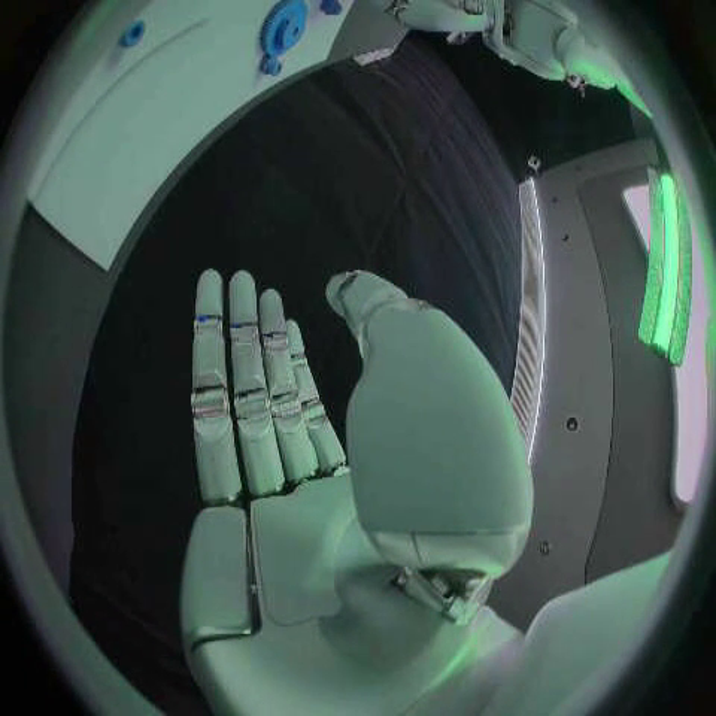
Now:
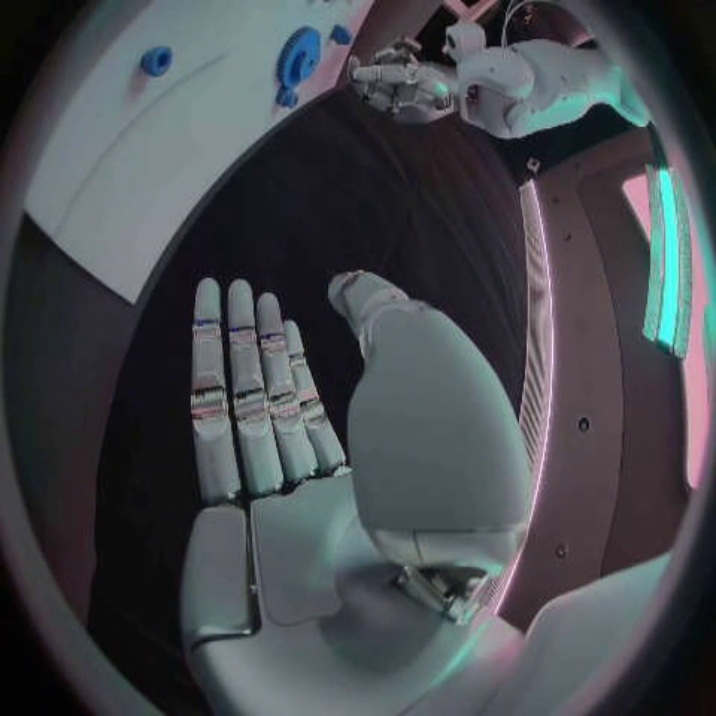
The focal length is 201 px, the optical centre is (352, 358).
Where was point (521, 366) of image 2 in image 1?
[512, 363]
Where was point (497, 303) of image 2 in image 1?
[490, 297]
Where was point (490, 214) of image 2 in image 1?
[487, 207]
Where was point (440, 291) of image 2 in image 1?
[432, 280]
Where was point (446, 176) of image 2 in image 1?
[445, 166]
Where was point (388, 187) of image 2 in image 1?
[383, 171]
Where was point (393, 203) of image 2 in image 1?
[387, 188]
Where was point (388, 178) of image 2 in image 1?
[384, 162]
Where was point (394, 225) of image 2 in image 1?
[388, 210]
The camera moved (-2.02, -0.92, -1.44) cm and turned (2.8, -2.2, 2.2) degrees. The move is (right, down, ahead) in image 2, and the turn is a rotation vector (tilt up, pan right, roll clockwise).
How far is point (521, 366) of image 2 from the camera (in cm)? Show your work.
Same point in image 1: (512, 363)
Lens distortion: too large to triangulate
Depth ≈ 108.4 cm
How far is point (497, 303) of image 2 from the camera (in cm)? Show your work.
Same point in image 1: (490, 297)
Lens distortion: too large to triangulate
Depth ≈ 99.4 cm
